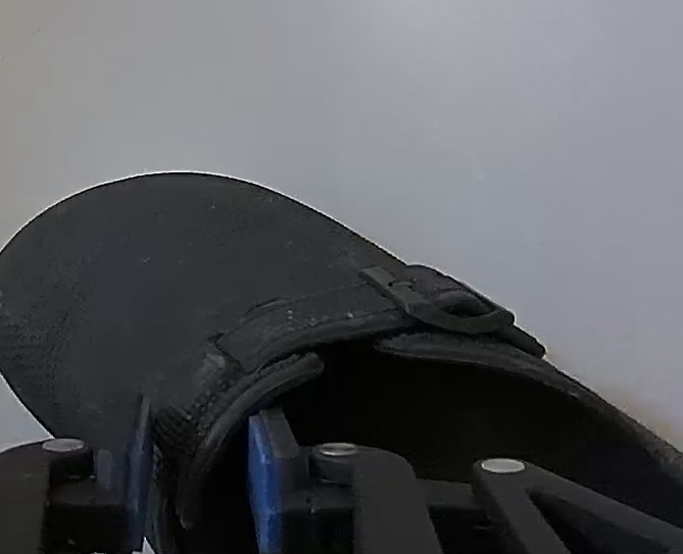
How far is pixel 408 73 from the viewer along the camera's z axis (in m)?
0.320

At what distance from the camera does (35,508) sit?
0.260 feet

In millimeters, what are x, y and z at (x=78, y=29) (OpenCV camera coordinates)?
(-148, -143, 400)

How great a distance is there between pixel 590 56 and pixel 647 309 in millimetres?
109

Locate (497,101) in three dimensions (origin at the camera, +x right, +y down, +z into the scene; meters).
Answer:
(0.066, -0.071, 0.302)

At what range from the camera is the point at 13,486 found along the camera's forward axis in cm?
8.3

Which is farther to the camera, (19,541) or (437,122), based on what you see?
(437,122)

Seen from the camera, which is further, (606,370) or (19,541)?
(606,370)

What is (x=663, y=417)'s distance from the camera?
9.49 inches

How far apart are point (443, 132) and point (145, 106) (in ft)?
0.497

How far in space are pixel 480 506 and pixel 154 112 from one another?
1.005 ft

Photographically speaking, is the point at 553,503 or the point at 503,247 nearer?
the point at 553,503

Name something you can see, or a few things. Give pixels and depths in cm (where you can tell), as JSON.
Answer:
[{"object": "black clog", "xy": [263, 347]}, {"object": "grey floor", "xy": [416, 1], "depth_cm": 33.2}]

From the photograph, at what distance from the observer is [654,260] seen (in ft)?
0.853

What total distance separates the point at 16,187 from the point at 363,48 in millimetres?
192

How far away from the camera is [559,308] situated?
0.265 m

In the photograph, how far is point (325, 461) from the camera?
0.344 ft

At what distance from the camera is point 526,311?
0.883ft
